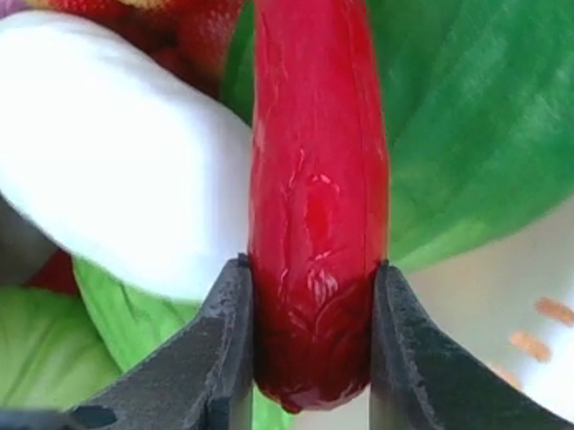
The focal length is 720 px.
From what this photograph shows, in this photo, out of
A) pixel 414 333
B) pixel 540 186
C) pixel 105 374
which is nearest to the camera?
pixel 414 333

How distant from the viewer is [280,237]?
13.6 centimetres

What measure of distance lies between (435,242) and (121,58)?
0.10 meters

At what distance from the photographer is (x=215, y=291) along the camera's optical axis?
12.3 centimetres

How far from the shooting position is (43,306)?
240mm

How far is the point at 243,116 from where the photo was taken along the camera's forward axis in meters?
0.21

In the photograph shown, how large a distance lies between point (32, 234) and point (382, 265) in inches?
8.76

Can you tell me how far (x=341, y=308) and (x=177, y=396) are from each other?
0.177 ft

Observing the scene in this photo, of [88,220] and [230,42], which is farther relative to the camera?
[230,42]

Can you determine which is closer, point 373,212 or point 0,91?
point 373,212

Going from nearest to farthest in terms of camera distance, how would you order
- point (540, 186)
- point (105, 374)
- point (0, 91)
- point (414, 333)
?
1. point (414, 333)
2. point (540, 186)
3. point (0, 91)
4. point (105, 374)

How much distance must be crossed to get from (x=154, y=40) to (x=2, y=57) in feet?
0.16

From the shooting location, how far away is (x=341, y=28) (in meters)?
0.15

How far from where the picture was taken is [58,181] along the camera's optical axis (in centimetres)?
18.8

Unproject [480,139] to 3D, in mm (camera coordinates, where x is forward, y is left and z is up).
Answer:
(171, -47, 18)

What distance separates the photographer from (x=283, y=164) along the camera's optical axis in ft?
0.46

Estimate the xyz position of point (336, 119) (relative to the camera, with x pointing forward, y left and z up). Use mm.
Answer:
(141, -10, 19)

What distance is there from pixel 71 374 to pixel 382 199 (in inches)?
4.88

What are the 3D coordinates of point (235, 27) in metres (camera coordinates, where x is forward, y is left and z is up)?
(0.211, 0.015, 0.056)

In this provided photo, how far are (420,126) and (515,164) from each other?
0.98 inches

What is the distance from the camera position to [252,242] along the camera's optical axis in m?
0.14

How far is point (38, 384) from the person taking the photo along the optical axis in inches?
8.51
